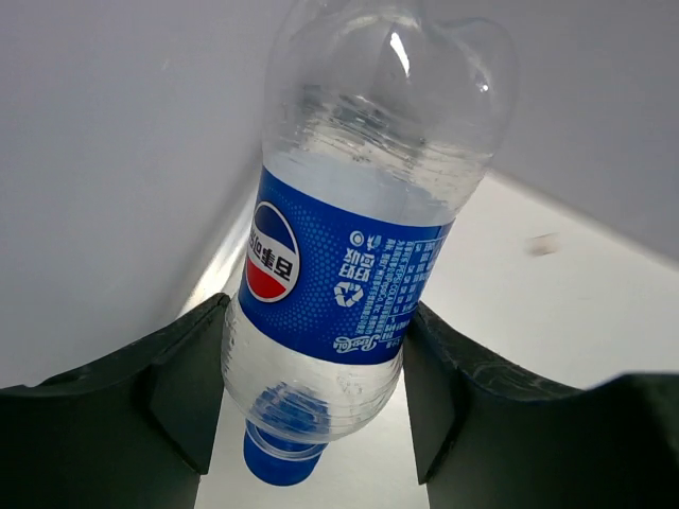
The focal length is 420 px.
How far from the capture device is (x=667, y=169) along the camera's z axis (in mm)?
344

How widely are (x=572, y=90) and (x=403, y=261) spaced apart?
0.975 feet

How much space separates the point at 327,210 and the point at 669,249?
47.9cm

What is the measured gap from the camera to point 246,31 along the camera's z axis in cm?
29.7

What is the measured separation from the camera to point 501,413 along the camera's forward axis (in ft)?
0.197

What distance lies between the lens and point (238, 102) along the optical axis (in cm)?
33.0

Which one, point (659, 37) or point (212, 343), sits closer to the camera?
point (212, 343)

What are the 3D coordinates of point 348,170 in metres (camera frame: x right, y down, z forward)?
(0.004, -0.022, 0.105)

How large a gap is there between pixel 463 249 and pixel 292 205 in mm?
344

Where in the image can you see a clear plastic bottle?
(349, 265)

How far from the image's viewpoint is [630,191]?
383 mm

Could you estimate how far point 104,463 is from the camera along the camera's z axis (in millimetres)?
67

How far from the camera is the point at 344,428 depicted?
128mm

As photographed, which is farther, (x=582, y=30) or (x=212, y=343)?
(x=582, y=30)

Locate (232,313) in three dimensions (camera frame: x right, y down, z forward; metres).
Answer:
(-0.032, 0.018, 0.134)

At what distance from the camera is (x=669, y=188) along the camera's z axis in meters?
0.360

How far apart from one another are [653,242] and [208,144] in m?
0.449

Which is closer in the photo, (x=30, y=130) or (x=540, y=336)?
(x=30, y=130)
